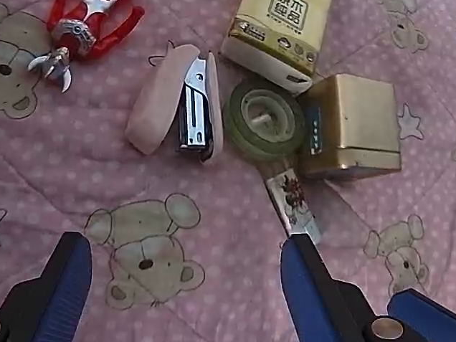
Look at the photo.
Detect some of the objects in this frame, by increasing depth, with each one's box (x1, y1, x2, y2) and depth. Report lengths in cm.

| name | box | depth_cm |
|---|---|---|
| gold box | [298, 74, 402, 179] | 22.2 |
| small white packet | [265, 168, 321, 243] | 24.1 |
| green tape roll | [224, 79, 305, 163] | 24.7 |

